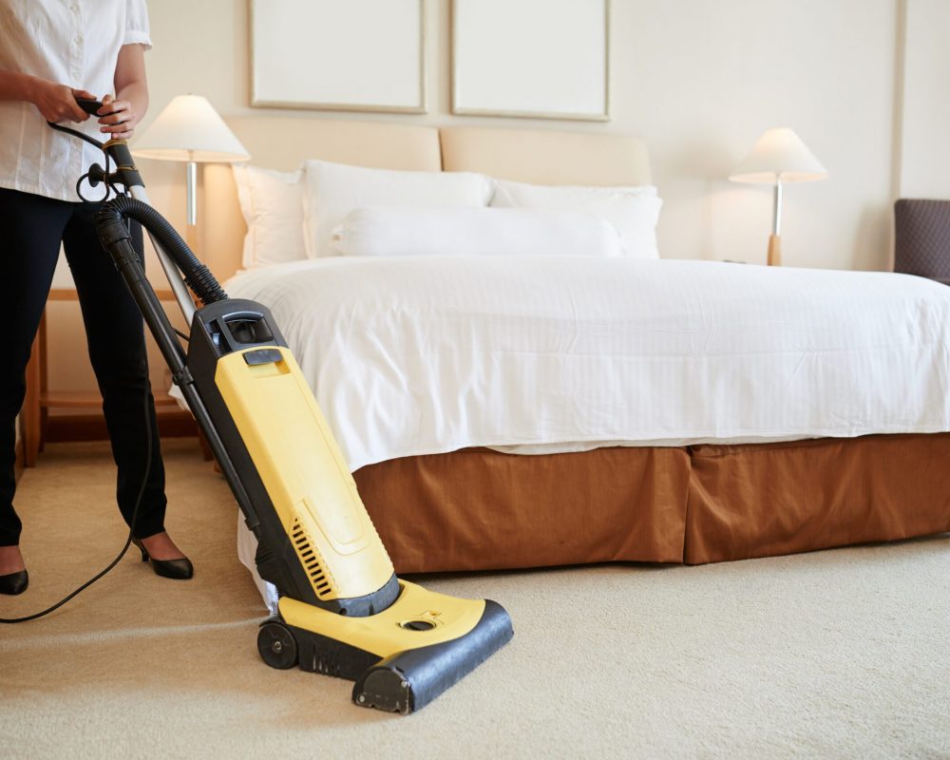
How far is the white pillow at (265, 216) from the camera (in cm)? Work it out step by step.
Edge pixels: (247, 165), (257, 268)
Physical span ~ 36.8 cm
Apparent span = sqrt((257 - 247)**2 + (268 - 165)**2) = 103 px
Focal length ~ 970 px
Depth = focal length * physical span / apparent span = 970 * 36.8 / 103 = 346.6 cm
